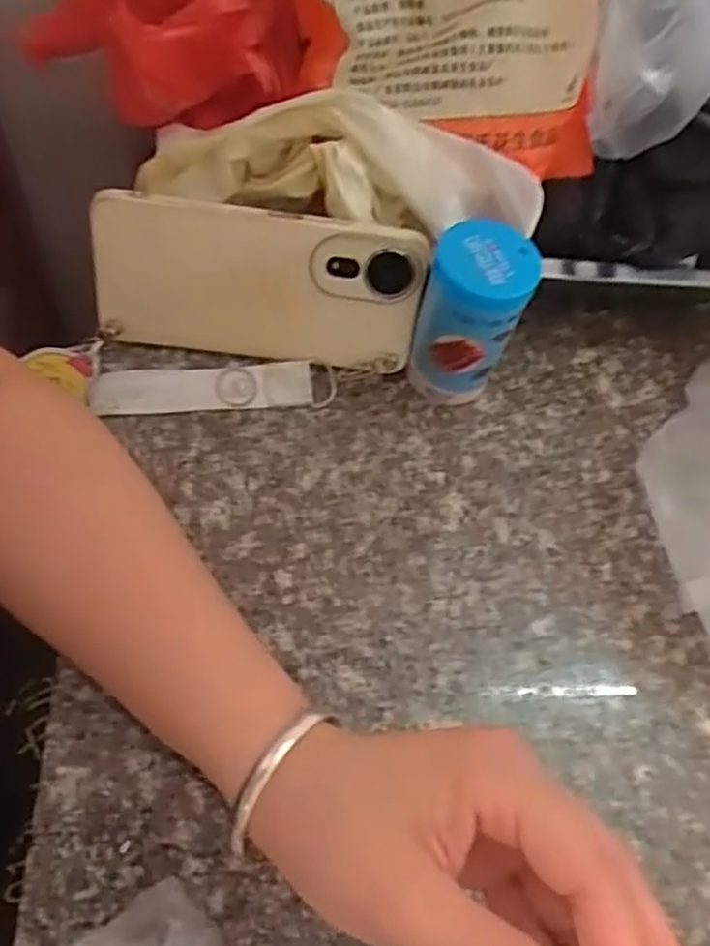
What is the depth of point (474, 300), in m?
0.35
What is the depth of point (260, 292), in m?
0.37
